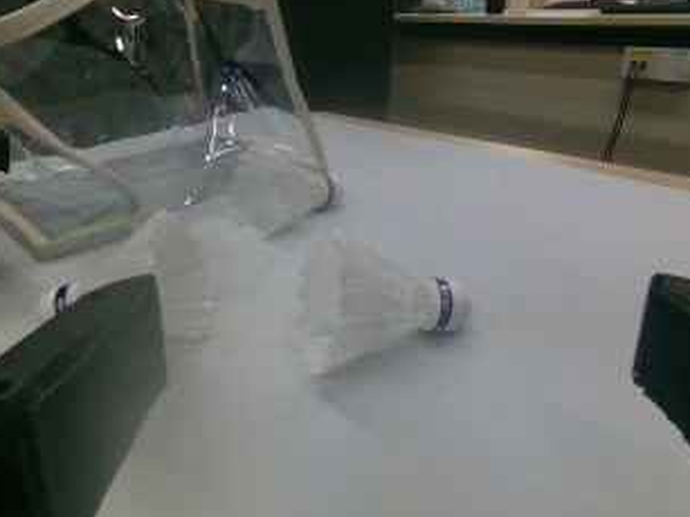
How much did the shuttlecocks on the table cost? The price of the shuttlecocks cannot be determined from the photo.
Need the closer of the shuttlecock seen at (374,297) and point (518,122) to the camera. Reply in plain English. It looks like the shuttlecock seen at (374,297) is nearer.
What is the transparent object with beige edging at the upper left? A clear plastic bag.
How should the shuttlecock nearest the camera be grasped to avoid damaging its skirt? Gently, by its rounded base.
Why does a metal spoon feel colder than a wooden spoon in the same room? Metal conducts heat away from the hand faster than wood does.
distance from camera to point (324,176), in inches? Reply in plain English. Depth: 14.3 inches.
What depth would a depth sensor at the camera report for point (347,423), in inches? Reply in plain English. Roughly 7.5 inches from the viewpoint.
